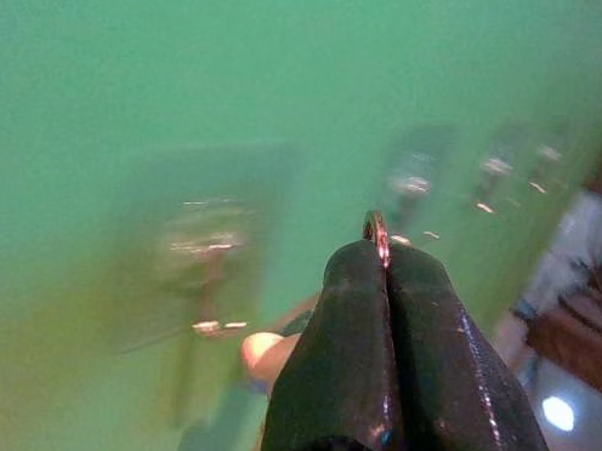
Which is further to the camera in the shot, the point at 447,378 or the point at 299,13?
the point at 299,13

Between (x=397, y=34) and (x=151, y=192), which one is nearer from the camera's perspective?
(x=151, y=192)

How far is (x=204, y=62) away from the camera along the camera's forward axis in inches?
4.65

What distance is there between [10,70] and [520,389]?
99mm

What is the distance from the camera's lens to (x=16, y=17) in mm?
89

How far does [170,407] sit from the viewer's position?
0.176m

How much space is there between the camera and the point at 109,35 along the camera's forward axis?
100 mm

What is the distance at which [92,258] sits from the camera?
124 millimetres

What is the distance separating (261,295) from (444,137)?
11.4cm

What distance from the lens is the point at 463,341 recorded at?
6.5 cm

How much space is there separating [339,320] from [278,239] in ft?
0.335

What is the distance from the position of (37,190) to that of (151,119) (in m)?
0.028

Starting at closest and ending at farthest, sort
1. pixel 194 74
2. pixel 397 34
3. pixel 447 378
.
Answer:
1. pixel 447 378
2. pixel 194 74
3. pixel 397 34

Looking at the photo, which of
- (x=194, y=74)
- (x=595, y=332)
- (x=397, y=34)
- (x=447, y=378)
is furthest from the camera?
(x=595, y=332)

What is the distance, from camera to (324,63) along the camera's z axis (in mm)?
146

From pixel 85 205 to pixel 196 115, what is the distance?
0.033m

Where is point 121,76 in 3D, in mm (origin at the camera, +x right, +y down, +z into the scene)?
(-37, -31, 106)

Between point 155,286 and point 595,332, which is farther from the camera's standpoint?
point 595,332

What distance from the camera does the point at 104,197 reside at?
11.7 cm

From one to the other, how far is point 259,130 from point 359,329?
0.286 ft

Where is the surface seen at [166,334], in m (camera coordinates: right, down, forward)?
(-0.041, 0.033, 0.155)

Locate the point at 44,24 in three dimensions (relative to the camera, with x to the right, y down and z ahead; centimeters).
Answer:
(-4.6, -3.6, 9.2)

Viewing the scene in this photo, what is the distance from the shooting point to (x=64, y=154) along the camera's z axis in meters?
0.106
